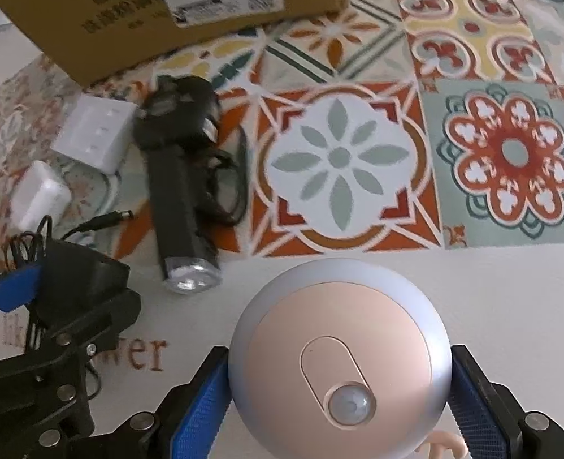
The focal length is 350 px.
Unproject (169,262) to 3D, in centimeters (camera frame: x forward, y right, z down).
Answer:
(14.6, -4.9, 1.3)

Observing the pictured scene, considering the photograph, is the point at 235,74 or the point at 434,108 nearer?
the point at 434,108

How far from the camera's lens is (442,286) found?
13.9 cm

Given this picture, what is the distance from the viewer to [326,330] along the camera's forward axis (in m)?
0.091

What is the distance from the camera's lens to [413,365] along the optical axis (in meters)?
0.085

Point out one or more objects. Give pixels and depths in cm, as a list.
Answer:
- round sensor light (339, 363): 8.7 cm

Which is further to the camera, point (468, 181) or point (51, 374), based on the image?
point (468, 181)

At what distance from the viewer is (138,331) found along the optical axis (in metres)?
0.174

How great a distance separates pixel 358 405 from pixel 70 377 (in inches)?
3.85

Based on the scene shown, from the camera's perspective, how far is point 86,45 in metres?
0.212

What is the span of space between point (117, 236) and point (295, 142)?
0.119 m

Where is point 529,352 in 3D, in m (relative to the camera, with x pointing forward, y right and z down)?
(0.118, 0.108, 0.053)

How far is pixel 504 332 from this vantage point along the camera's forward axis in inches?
4.90

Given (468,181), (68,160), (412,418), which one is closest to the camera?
(412,418)

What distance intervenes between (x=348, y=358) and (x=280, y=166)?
0.376 ft

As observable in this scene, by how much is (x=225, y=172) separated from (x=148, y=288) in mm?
75

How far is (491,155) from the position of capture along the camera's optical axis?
0.491 ft

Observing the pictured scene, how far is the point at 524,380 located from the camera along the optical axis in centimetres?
11.5
